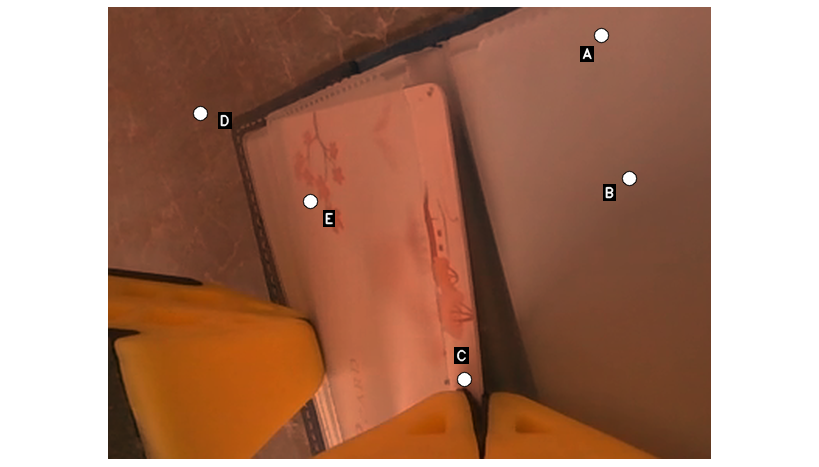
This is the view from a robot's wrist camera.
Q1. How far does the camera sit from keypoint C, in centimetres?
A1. 10 cm

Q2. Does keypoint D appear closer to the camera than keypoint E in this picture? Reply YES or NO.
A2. NO

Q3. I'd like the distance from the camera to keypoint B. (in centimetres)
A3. 7 cm

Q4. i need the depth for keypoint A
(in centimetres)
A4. 7 cm

